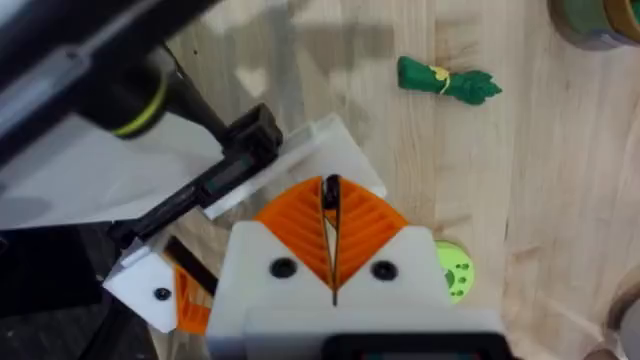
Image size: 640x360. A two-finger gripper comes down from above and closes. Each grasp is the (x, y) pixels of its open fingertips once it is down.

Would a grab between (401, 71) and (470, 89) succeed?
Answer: No

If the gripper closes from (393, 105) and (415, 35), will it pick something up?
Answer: No

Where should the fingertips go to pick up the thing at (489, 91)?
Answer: [[435, 103], [449, 60]]

